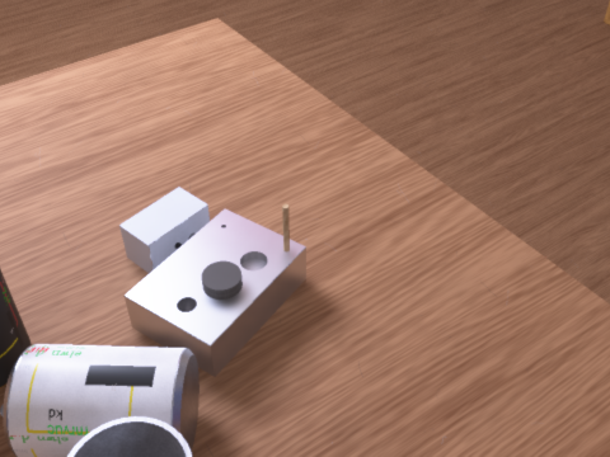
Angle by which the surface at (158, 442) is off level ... 83°
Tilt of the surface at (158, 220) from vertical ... 90°
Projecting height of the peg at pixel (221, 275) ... 0.4 inches
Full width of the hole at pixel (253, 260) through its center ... 0.9 inches
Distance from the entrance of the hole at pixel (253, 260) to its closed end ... 0.3 inches
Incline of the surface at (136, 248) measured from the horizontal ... 90°
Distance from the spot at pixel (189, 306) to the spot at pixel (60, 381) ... 5.0 inches
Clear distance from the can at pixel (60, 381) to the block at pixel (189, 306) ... 0.6 inches
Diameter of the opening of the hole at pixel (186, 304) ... 0.6 inches
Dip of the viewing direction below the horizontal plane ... 43°
